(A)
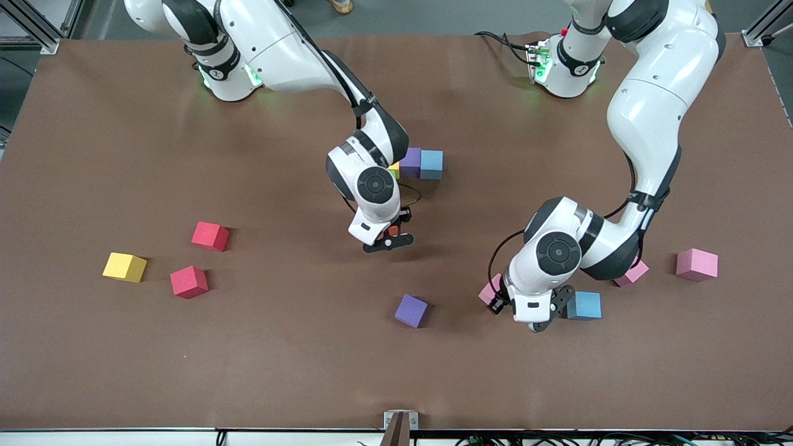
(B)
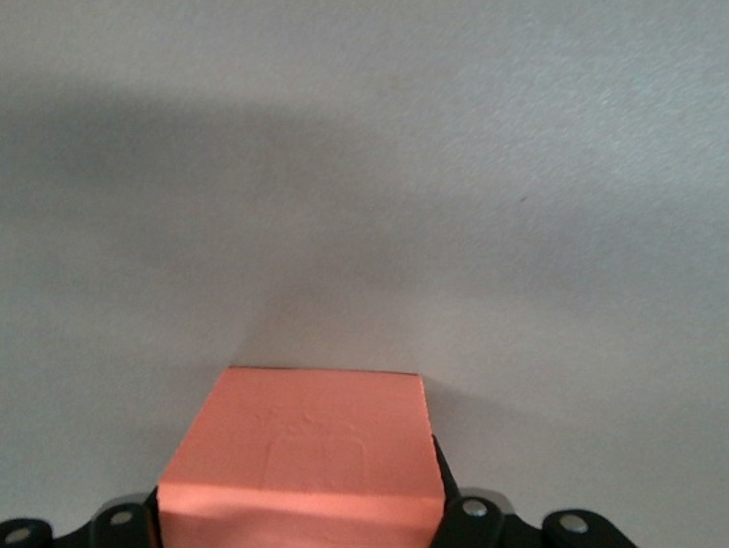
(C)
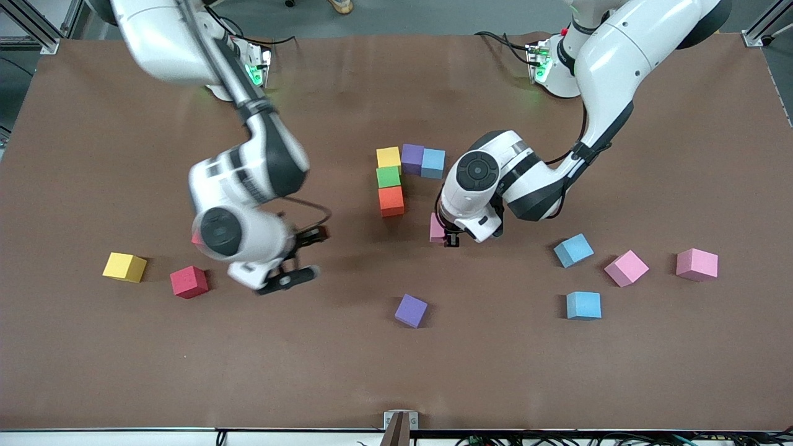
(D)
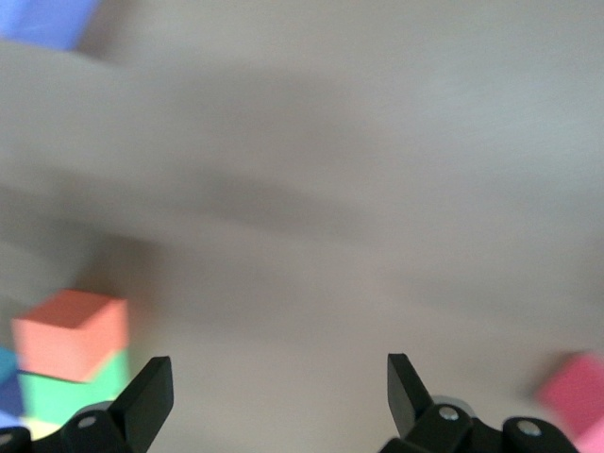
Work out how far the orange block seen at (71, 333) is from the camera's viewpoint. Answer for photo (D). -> 0.321 metres
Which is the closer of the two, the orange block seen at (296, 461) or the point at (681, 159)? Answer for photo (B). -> the orange block seen at (296, 461)
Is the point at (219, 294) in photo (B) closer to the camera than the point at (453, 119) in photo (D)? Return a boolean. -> true
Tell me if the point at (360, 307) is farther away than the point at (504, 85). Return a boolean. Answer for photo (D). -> true
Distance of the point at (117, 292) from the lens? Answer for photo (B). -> 0.158 metres
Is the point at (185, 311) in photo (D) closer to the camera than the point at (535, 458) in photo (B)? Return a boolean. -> false
